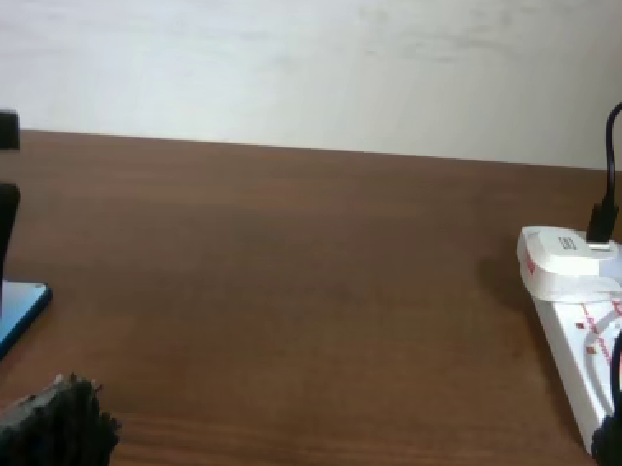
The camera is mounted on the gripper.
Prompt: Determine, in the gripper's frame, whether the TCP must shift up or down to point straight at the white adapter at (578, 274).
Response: It's down in the gripper's frame.

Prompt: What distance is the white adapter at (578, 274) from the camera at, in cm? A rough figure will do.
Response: Roughly 35 centimeters from the viewpoint.

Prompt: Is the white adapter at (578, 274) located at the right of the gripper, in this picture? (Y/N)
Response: Y.

